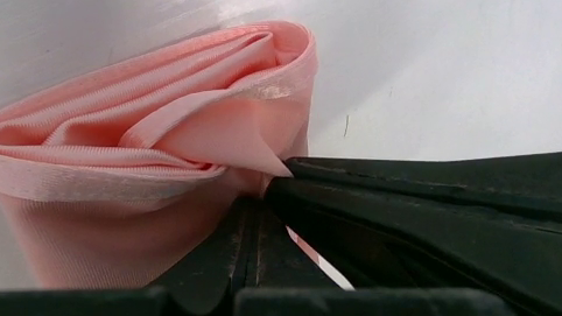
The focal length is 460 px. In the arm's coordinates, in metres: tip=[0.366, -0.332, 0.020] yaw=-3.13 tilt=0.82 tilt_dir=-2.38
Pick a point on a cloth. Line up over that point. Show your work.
Cloth: at (116, 167)
Where the gripper would land: (243, 197)
Error right in the image ≈ -0.047 m
Error up in the image ≈ 0.029 m
Image right, in the arm's axes = (cos(yaw), sin(yaw)) = (cos(-3.13), sin(-3.13)) = (-1.000, -0.012)
Image up, in the arm's axes = (-sin(yaw), cos(yaw)) = (0.012, -1.000)
Move = error right × image right + error up × image up = -0.047 × (-1.000, -0.012) + 0.029 × (0.012, -1.000) = (0.047, -0.028) m
Target = tip + move = (0.366, -0.332) + (0.047, -0.028) = (0.413, -0.360) m
Distance to move = √(0.047² + (-0.028)²) = 0.055 m
Already lined up (within 0.02 m)? 0.055 ≥ 0.02, so no
